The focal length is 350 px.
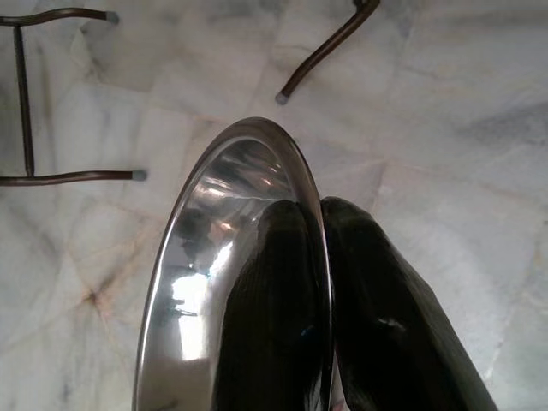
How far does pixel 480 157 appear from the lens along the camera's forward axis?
2.010 ft

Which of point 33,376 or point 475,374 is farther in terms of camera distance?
point 33,376

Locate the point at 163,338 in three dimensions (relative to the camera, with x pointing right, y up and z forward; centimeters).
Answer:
(-6.6, -8.2, 20.8)

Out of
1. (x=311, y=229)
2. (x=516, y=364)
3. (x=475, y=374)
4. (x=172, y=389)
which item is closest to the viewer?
(x=475, y=374)

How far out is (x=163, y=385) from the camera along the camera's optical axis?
19.5 cm

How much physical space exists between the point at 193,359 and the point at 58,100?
3.260 ft

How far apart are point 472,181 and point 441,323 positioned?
2.103 ft

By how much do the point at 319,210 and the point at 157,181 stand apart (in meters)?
0.792

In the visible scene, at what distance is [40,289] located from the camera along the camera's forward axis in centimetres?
86.3

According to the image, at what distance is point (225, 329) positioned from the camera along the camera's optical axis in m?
0.062

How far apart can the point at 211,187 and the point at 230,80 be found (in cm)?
68.2

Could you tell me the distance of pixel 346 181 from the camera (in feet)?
2.219

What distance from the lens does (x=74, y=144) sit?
90.4 cm

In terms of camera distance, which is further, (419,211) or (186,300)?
(419,211)

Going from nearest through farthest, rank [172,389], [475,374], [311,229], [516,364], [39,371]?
[475,374], [311,229], [172,389], [516,364], [39,371]

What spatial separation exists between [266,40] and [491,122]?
1.674ft

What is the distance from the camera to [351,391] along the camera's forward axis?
6.4 cm

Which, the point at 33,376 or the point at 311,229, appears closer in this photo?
the point at 311,229

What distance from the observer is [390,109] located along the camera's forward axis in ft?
2.217

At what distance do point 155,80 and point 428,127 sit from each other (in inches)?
25.64

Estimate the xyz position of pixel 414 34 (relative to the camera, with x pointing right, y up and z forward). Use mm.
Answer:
(286, 339, 690)

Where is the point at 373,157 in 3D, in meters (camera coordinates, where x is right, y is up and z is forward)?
(0.195, 0.087, 0.668)

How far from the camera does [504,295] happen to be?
1.867ft
